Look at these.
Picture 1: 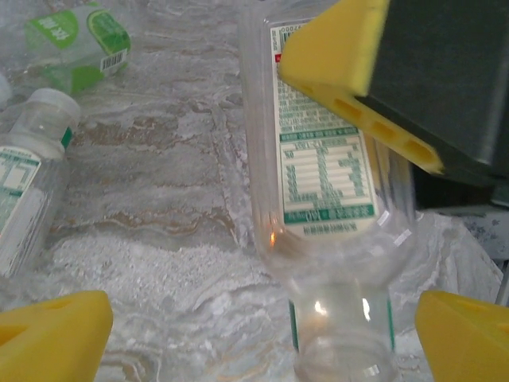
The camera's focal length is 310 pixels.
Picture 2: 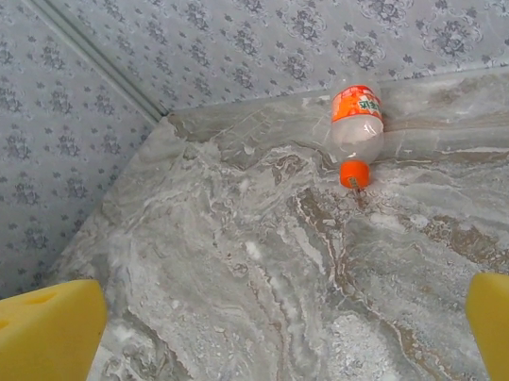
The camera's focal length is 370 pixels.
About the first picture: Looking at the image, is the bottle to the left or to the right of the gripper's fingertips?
left
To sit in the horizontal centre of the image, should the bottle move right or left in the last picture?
left
